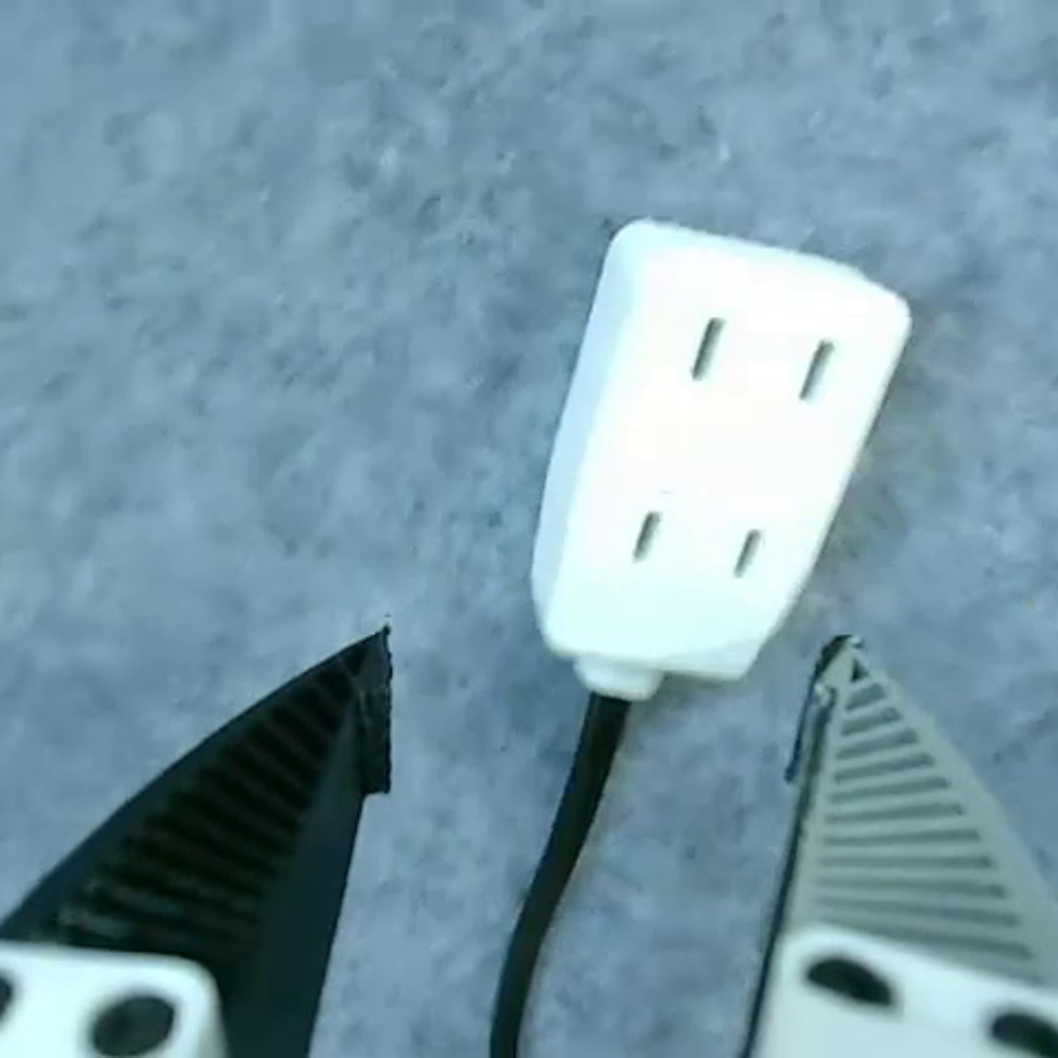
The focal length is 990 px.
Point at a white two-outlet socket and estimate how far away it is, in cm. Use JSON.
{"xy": [710, 452], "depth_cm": 11.2}
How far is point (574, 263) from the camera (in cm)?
12.1
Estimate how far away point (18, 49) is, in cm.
11.2
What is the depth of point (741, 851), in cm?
15.6
